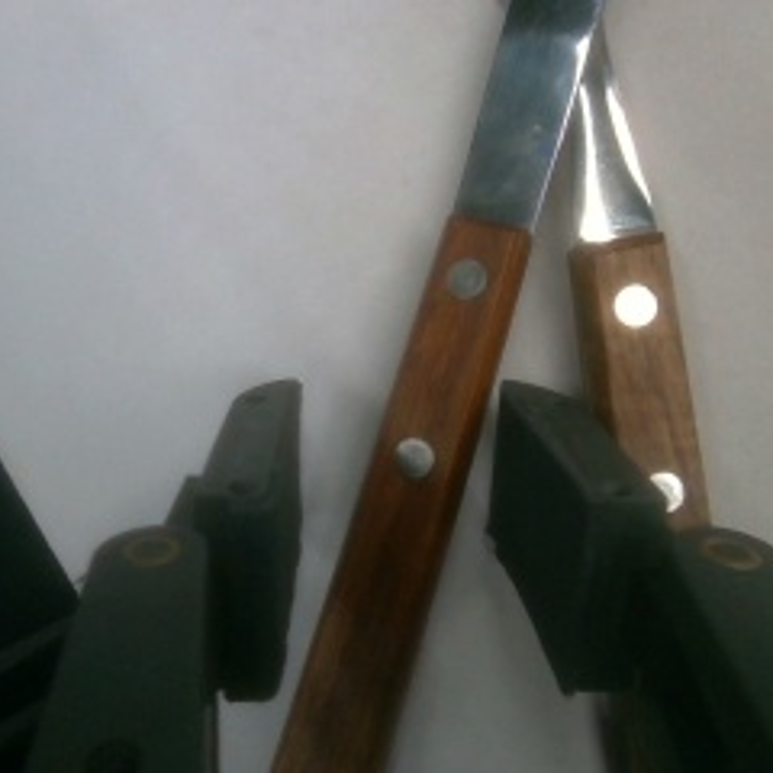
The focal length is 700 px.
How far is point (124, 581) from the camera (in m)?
0.06
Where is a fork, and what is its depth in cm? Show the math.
Location: (632, 346)
Edge pixels: (570, 289), (668, 273)
Size in pixels = sqrt((668 - 570)^2 + (289 - 273)^2) = 99 px
True size: about 1.4 cm
Distance from the camera = focal length * true size / size in pixels = 700 * 1.4 / 99 = 9.9 cm
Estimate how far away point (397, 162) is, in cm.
11.7
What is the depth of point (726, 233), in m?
0.11
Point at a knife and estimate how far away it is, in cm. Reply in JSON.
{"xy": [468, 323], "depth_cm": 10.1}
